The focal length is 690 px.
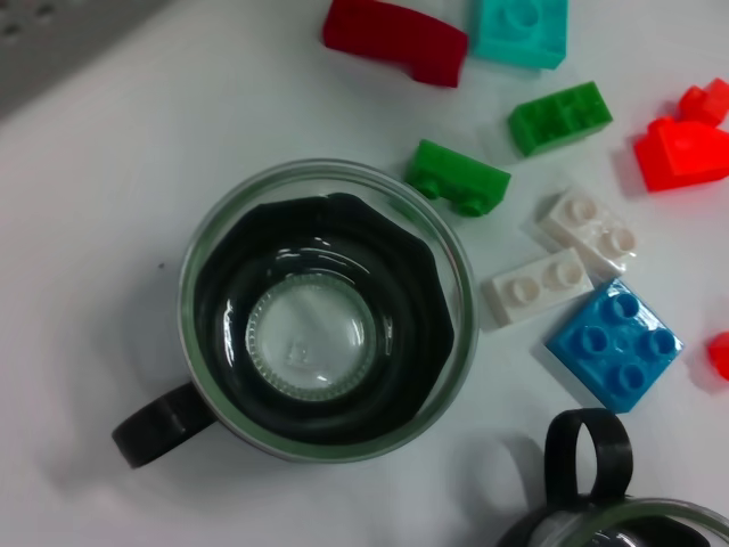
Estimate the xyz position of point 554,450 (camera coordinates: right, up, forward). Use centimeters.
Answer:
(5.7, -5.0, 20.3)

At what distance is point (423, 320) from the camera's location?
0.639 ft

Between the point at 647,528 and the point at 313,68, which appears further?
the point at 313,68

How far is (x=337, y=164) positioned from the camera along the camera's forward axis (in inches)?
7.06

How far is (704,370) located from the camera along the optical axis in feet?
0.76

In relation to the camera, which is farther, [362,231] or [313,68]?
[313,68]

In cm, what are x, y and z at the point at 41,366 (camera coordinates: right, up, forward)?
(-8.9, -2.5, 19.8)

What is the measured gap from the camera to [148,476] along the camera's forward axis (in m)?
0.20

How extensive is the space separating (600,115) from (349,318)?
11.2 centimetres

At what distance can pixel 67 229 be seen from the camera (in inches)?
8.20

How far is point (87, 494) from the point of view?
0.19m

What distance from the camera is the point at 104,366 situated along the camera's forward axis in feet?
0.66

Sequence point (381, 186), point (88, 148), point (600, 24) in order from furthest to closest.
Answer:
point (600, 24), point (88, 148), point (381, 186)

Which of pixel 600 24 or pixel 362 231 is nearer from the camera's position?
pixel 362 231

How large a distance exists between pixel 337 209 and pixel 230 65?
0.241 ft

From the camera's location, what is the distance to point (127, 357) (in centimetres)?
20.2

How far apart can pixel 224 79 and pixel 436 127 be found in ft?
0.24

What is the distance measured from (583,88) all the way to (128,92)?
15.0 cm

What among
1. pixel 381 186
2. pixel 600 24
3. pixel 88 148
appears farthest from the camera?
pixel 600 24

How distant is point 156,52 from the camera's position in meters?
0.23

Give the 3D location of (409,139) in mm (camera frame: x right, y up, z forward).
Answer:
(18, 47, 235)

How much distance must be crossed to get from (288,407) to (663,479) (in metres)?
0.12

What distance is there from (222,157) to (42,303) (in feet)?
0.23
